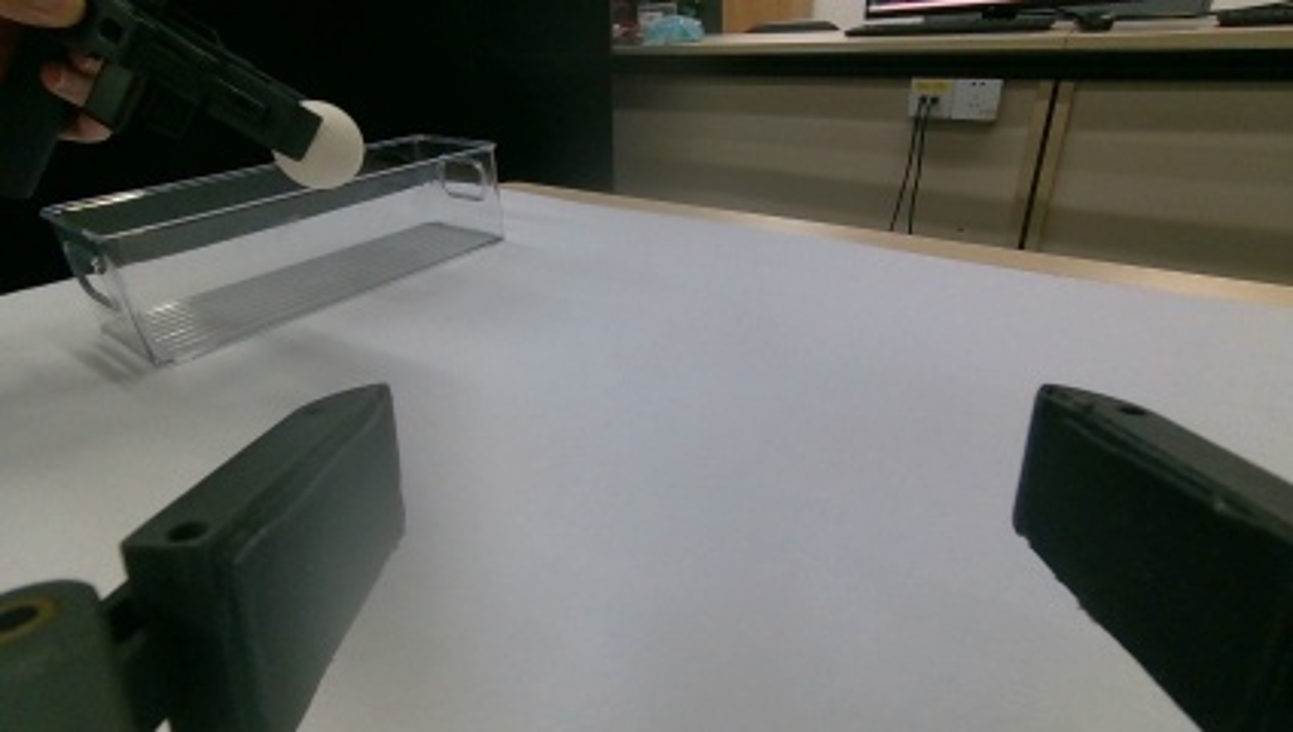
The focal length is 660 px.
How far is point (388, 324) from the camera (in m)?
0.384
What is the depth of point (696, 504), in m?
0.233
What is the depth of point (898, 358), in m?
0.318
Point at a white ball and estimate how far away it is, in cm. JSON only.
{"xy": [330, 163], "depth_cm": 30.3}
